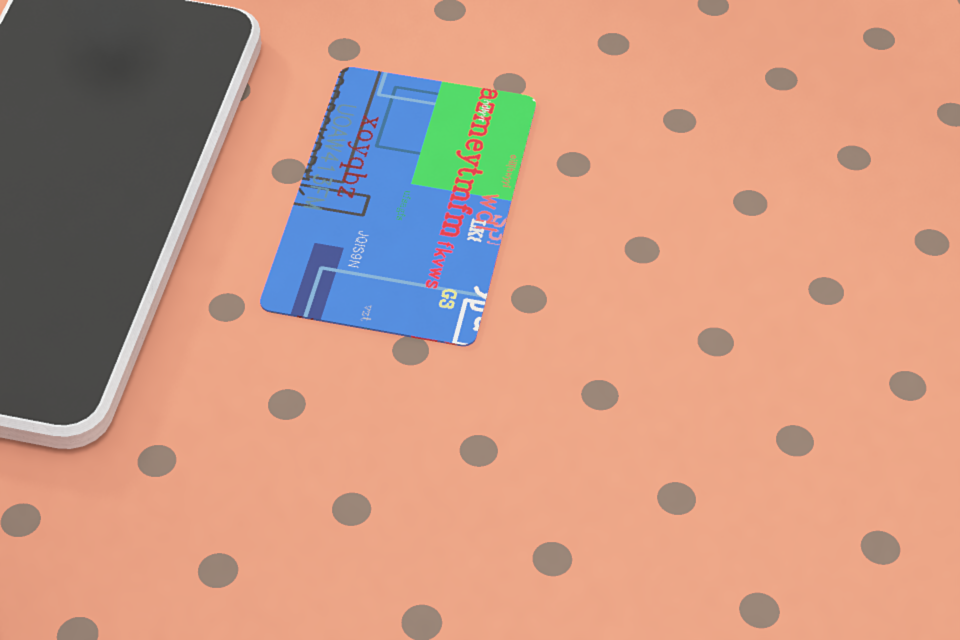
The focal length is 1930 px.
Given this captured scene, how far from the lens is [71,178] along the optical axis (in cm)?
48.4

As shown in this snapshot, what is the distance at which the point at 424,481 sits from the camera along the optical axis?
0.441 m

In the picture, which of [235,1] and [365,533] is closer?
[365,533]

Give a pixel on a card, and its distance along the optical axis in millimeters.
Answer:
(402,207), 491 millimeters

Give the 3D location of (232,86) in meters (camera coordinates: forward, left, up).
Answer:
(0.506, 0.065, 0.061)

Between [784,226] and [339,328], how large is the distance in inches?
4.61

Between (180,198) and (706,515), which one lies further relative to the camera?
(180,198)

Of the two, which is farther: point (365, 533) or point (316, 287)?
point (316, 287)

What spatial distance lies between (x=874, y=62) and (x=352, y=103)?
14.4cm

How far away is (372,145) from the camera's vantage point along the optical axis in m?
0.504

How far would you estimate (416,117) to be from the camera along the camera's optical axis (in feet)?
1.674

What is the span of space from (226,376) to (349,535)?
0.054 meters

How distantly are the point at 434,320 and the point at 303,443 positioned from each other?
0.047 meters

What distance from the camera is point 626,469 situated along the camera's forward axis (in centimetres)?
44.4

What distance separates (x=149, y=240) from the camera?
0.472 m

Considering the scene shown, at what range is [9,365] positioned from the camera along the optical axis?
44.8 centimetres

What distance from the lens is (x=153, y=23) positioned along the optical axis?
1.703ft

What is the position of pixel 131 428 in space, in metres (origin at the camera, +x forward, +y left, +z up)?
(0.448, 0.081, -0.025)
